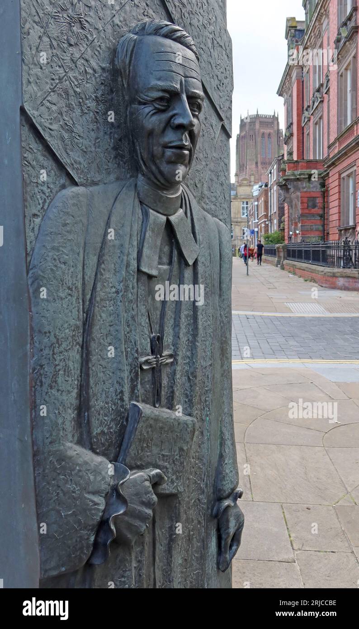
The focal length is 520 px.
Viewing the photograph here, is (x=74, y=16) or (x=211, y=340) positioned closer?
(x=74, y=16)

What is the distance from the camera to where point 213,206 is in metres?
2.03

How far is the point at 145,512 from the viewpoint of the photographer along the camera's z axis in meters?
1.49

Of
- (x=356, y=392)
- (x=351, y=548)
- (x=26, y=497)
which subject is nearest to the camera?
(x=26, y=497)

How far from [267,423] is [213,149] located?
11.3 ft

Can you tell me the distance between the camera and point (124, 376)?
60.3 inches

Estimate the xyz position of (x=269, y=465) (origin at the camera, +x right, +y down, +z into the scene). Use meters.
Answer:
(0.71, 1.19, 4.06)

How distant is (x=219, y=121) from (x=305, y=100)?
38261 millimetres

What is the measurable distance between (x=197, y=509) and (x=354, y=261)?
1743cm

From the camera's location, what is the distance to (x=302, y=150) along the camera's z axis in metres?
38.0

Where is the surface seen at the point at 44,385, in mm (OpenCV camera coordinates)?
(-358, 189, 1375)

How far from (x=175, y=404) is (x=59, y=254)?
25.0 inches

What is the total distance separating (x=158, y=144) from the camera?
4.94 ft

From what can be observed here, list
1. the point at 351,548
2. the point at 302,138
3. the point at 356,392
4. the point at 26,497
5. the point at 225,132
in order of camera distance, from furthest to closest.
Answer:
the point at 302,138 → the point at 356,392 → the point at 351,548 → the point at 225,132 → the point at 26,497

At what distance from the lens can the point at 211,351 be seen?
1854 mm

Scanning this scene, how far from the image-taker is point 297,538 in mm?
3072

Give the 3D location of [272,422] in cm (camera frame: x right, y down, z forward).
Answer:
(89, 104, 496)

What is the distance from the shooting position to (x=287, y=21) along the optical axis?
133 feet

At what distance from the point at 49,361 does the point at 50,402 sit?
0.11m

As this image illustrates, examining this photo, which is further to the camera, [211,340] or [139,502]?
[211,340]

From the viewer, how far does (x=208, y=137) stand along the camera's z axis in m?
1.95

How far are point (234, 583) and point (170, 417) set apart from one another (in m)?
1.49
